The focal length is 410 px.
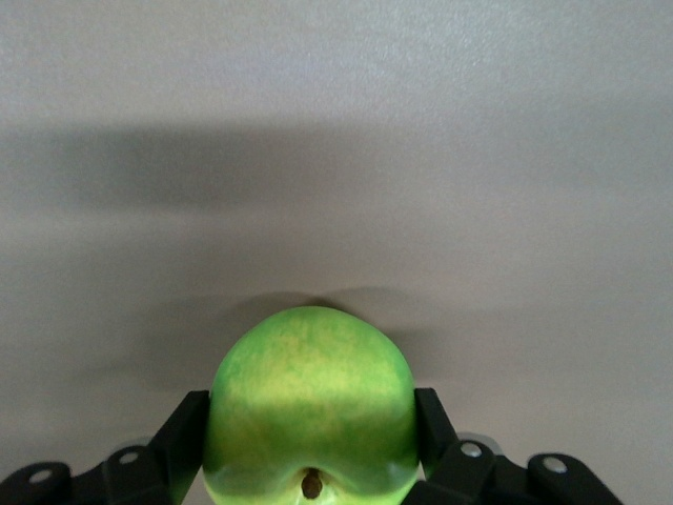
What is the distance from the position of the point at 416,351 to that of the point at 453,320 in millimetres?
22

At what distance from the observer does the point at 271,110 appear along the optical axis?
0.148 meters

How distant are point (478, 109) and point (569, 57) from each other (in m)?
0.036

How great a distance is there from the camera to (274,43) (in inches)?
5.51

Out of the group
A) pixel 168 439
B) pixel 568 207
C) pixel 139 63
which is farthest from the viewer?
pixel 568 207

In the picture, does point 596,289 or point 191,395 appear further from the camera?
point 596,289

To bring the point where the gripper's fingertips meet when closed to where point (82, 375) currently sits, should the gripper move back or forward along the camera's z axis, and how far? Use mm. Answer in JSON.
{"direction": "forward", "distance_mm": 20}

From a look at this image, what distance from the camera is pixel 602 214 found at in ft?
0.549

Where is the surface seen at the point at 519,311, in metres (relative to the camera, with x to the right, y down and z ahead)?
(0.081, 0.026, 0.182)

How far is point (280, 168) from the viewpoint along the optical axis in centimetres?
15.5

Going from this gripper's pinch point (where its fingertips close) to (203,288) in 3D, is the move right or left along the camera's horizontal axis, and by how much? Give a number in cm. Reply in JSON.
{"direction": "left", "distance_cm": 4.6}

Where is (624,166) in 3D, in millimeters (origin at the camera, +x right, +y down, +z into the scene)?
(114, -35, 161)

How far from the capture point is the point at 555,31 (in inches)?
5.61

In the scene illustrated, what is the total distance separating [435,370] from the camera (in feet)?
0.628

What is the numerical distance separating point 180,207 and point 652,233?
0.643ft

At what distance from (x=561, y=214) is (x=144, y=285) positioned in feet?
0.576

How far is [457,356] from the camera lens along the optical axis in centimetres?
18.9

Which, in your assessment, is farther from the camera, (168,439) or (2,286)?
(2,286)

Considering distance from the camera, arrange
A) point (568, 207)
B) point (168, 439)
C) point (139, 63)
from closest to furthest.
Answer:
point (168, 439), point (139, 63), point (568, 207)

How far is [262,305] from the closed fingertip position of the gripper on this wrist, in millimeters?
45

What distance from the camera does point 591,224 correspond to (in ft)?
0.554

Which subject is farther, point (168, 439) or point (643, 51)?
point (643, 51)

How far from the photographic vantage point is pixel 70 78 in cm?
14.1

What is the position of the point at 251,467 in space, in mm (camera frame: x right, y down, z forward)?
(-26, 65, 123)

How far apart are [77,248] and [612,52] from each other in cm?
21.7

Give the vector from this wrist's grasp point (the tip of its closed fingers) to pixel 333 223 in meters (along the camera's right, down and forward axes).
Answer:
(0.009, -0.072, 0.000)
